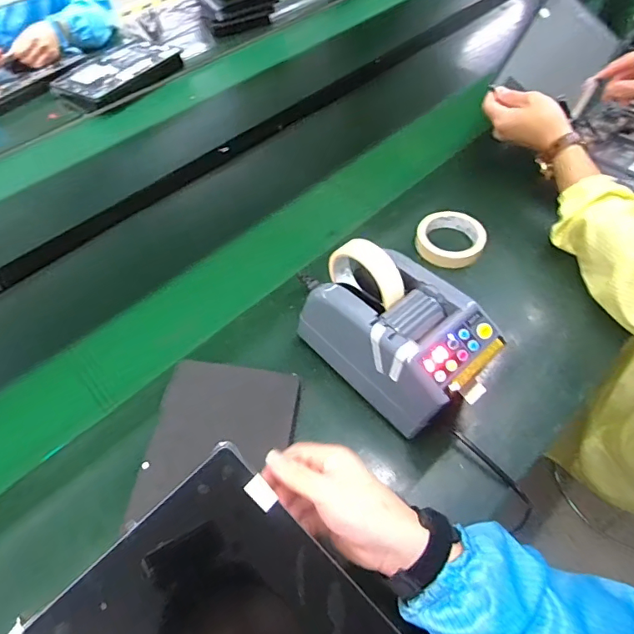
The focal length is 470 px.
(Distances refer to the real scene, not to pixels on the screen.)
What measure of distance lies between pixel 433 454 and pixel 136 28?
129.1 centimetres

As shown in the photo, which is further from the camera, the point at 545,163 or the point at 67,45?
the point at 67,45

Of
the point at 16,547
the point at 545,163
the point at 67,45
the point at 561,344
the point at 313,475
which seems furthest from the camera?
the point at 67,45

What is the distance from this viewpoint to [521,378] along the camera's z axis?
1.914 feet

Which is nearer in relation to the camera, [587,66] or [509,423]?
[509,423]

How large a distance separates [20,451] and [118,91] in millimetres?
742

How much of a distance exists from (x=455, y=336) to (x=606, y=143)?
0.565 m

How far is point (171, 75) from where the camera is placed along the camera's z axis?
44.66 inches

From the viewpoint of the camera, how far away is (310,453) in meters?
0.401

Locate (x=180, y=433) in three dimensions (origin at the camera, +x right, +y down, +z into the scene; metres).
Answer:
(-0.154, 0.132, 0.530)

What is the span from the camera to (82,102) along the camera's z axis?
3.222ft

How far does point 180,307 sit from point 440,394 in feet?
1.317

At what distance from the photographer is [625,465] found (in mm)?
859

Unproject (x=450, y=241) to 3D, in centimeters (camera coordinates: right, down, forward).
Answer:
(21.0, -11.8, 73.5)

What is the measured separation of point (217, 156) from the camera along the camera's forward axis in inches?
34.89

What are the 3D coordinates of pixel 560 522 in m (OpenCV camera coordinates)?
(0.602, 0.509, 1.161)

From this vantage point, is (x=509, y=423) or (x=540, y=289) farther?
(x=540, y=289)

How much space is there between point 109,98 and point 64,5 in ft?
1.363

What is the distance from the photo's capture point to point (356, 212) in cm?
75.5

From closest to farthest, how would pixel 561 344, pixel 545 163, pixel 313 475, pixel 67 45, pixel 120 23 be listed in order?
pixel 313 475 → pixel 561 344 → pixel 545 163 → pixel 67 45 → pixel 120 23

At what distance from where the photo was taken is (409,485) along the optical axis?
1.691 ft

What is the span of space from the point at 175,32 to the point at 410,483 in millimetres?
1321

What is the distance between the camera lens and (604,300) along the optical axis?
60.9cm
